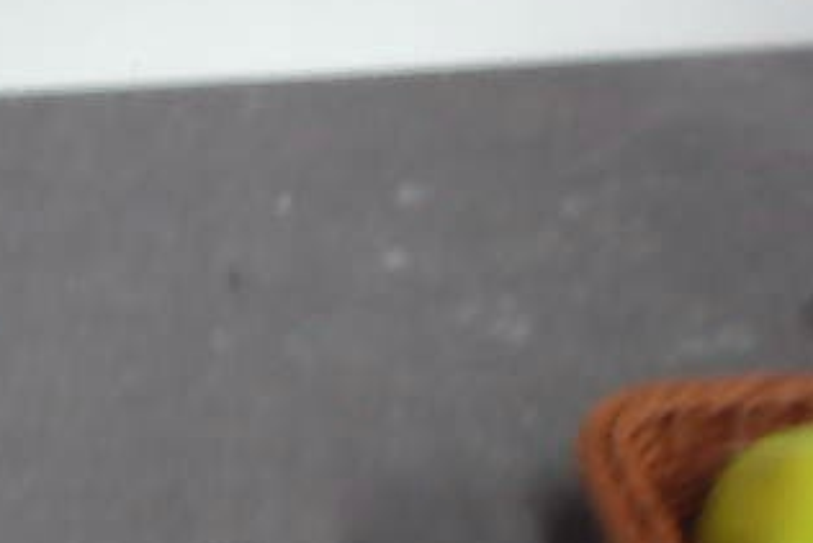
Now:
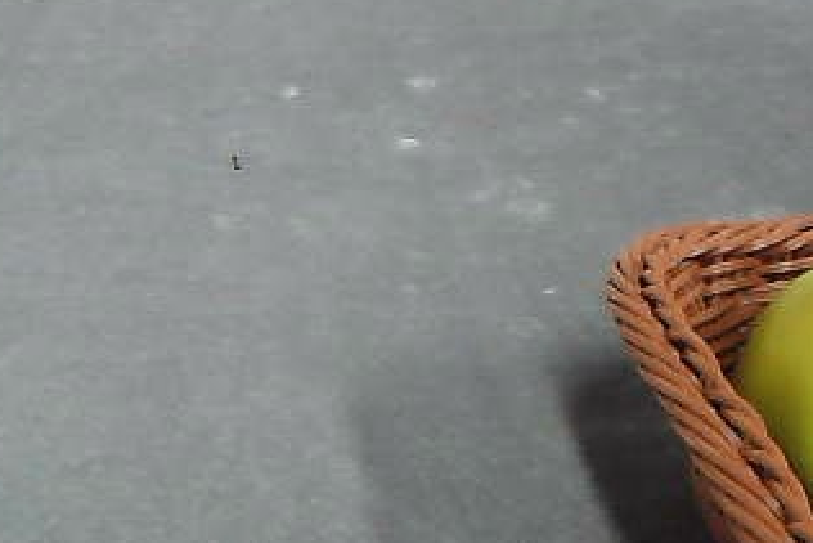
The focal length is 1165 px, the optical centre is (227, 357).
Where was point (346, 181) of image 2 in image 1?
[338, 299]
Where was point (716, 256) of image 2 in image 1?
[677, 417]
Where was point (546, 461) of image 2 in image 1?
out of view
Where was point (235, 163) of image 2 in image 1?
[233, 280]
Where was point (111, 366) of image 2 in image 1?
[119, 494]
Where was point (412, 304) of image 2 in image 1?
[401, 430]
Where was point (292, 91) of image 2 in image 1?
[286, 203]
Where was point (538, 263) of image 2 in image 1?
[519, 388]
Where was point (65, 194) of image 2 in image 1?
[73, 311]
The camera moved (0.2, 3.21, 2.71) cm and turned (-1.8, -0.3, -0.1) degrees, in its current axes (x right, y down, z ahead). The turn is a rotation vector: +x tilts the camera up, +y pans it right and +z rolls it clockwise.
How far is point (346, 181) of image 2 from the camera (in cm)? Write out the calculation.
Match in image 1: (338, 299)
Lens distortion: small
With the camera's turn undone = (338, 299) rotated by (1.8, 0.3, 0.1) degrees = (345, 262)
Disparity in y = 262 − 181 = 81 px
Pixels from centre = 262 − 357 = -95 px
Depth = (focal length × move down − pixels from centre × move ahead) / disparity = (1165 × 3.21 − (-95) × 2.71) / 81 = (3739.65 − (-257.45)) / 81 = 3997.1 / 81 = 49.3 cm
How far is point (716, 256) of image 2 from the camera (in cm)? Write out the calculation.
Match in image 1: (677, 417)
Lens distortion: small
With the camera's turn undone = (677, 417) rotated by (1.8, 0.3, 0.1) degrees = (683, 381)
Disparity in y = 381 − 256 = 125 px
Pixels from centre = 381 − 357 = 24 px
Depth = (focal length × move down − pixels from centre × move ahead) / disparity = (1165 × 3.21 − 24 × 2.71) / 125 = (3739.65 − 65.04) / 125 = 3674.61 / 125 = 29.4 cm
